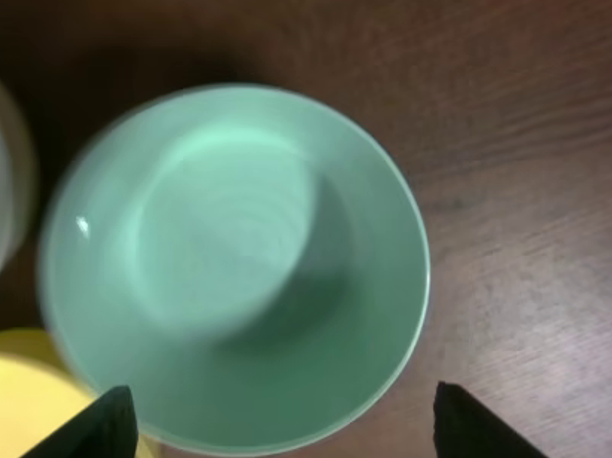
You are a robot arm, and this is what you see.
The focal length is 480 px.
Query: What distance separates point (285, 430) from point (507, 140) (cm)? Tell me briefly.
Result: Somewhere around 13.8 cm.
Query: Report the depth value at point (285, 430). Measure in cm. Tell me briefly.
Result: 16.5 cm.
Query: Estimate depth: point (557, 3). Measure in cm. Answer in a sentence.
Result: That's 18.4 cm.
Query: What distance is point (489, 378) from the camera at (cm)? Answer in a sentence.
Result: I'd say 21.6 cm.
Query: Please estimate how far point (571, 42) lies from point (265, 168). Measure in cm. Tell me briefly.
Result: Around 12.4 cm.
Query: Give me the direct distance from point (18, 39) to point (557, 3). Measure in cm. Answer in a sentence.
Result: That's roughly 19.9 cm.
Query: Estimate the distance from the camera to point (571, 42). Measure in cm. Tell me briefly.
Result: Around 18.8 cm.
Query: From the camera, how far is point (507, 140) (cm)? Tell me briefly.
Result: Around 19.4 cm.
